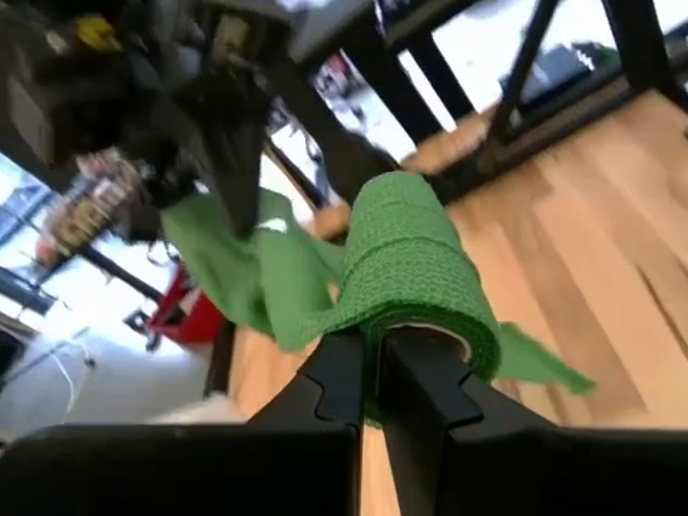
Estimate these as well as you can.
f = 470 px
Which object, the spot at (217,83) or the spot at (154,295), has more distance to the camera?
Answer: The spot at (154,295)
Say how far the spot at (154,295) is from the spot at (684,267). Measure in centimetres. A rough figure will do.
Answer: Around 313 centimetres
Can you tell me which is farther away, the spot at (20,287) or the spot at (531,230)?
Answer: The spot at (20,287)
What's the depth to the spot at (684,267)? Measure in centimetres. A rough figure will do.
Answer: Around 45 centimetres
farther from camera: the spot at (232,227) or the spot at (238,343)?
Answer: The spot at (238,343)
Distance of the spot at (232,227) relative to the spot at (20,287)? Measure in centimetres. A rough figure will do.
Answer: Around 510 centimetres
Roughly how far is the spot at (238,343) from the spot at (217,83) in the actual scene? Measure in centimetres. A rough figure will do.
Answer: Around 66 centimetres
